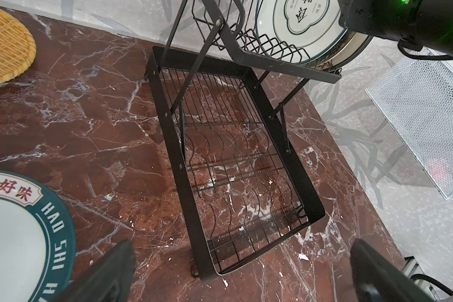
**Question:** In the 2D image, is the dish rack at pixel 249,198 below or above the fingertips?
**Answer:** above

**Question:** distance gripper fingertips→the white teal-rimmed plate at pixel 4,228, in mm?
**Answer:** approximately 313 millimetres

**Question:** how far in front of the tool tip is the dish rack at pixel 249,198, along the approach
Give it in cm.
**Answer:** approximately 28.4 centimetres

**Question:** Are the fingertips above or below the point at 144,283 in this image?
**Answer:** above

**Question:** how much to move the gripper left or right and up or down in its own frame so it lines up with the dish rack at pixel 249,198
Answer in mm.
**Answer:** 14 millimetres right, then 242 millimetres down

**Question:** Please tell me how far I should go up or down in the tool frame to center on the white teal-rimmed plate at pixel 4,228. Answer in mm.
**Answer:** 116 millimetres down

